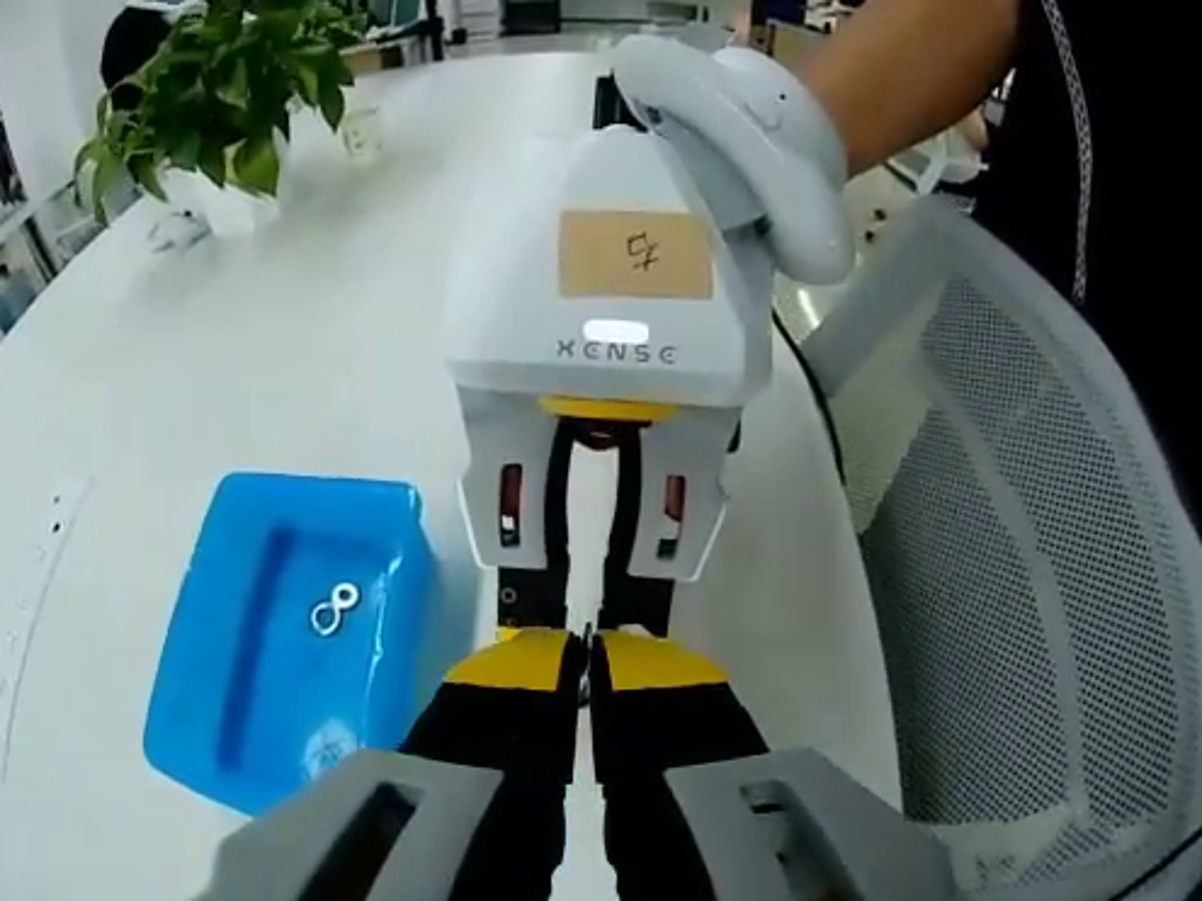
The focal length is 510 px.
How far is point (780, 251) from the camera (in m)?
0.092
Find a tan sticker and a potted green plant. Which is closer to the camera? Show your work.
Tan sticker: at (615, 253), depth ≈ 8.2 cm
Potted green plant: at (200, 112), depth ≈ 36.6 cm
Compare the depths: 8.2 < 36.6
Closer: tan sticker
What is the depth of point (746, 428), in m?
0.318
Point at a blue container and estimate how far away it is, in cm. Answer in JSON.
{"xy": [265, 695], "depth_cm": 19.2}
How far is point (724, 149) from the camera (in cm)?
8.2
